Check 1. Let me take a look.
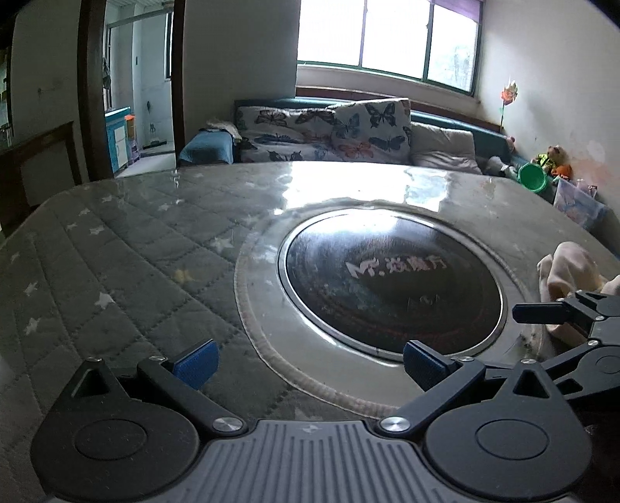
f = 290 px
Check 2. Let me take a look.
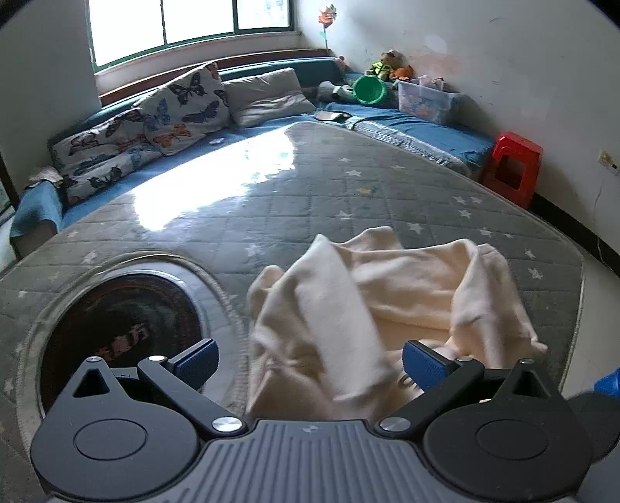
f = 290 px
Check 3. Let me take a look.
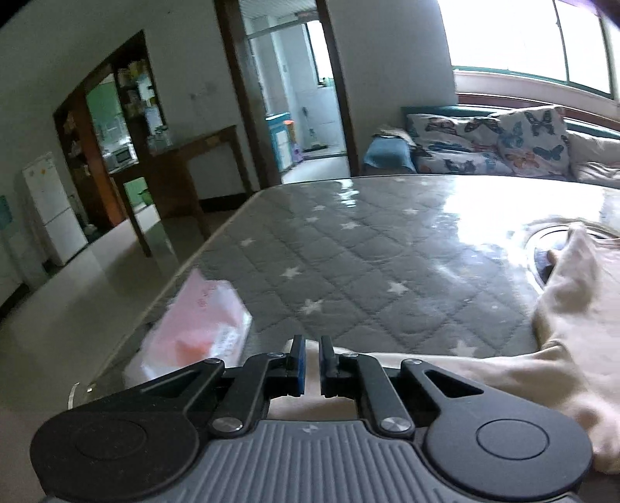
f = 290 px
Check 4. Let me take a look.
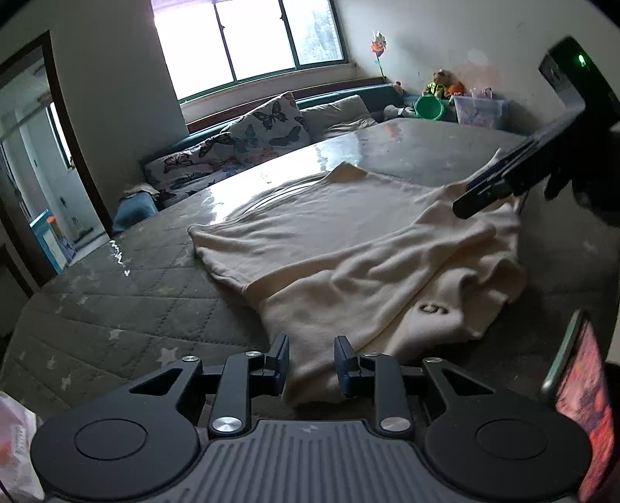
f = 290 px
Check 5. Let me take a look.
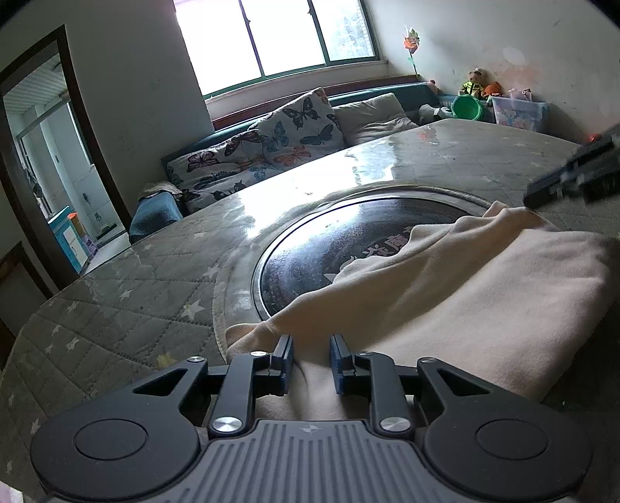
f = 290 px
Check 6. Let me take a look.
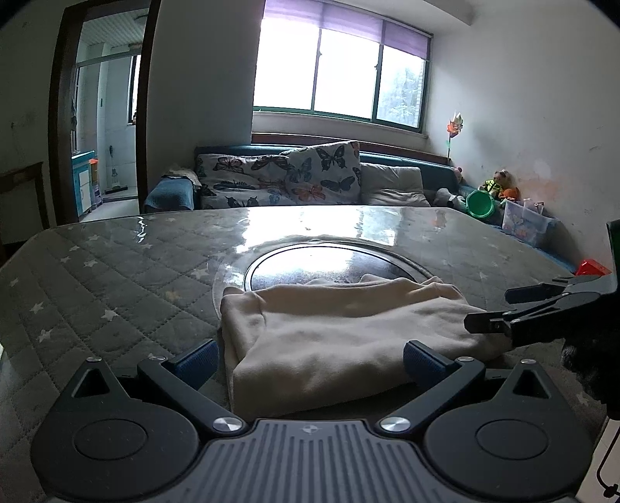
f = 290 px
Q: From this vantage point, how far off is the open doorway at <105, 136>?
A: It's 3.02 meters away.
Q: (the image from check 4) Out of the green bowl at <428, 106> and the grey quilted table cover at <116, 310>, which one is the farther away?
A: It's the green bowl.
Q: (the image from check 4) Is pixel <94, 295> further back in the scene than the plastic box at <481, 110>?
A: No.
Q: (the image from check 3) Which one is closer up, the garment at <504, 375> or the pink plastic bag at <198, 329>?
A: Going with the garment.
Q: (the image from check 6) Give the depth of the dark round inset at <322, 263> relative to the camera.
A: Approximately 0.41 meters.
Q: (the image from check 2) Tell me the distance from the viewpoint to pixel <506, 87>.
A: It's roughly 1.23 meters from the lens.
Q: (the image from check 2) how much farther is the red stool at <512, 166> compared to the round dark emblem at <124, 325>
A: The gap is 1.13 meters.
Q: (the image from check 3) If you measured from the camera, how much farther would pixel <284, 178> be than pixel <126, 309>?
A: Roughly 1.36 meters farther from the camera.
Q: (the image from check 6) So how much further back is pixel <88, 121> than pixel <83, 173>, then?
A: That's about 0.40 meters.
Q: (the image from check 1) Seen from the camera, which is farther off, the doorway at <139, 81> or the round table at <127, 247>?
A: The doorway is more distant.
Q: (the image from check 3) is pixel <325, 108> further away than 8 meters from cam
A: No.
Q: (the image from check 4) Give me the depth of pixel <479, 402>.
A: About 0.06 meters from the camera.
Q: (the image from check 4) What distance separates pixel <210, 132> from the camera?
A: Around 1.69 meters.
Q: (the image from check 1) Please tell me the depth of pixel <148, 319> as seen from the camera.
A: 0.20 meters or so.
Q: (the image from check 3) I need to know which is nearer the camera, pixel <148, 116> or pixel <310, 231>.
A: Pixel <310, 231> is closer.
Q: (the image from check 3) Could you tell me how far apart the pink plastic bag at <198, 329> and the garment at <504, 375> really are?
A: About 0.23 meters apart.
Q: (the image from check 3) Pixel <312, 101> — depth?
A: I'd estimate 3.63 meters.
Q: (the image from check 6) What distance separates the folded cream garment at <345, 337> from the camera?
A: Maybe 0.24 meters.
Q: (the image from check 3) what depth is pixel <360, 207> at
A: Maybe 0.45 meters.
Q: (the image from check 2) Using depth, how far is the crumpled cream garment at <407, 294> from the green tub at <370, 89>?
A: Looks like 2.08 meters.
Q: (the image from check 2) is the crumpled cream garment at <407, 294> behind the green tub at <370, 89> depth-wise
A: No.
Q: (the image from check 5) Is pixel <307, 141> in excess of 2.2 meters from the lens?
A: No.
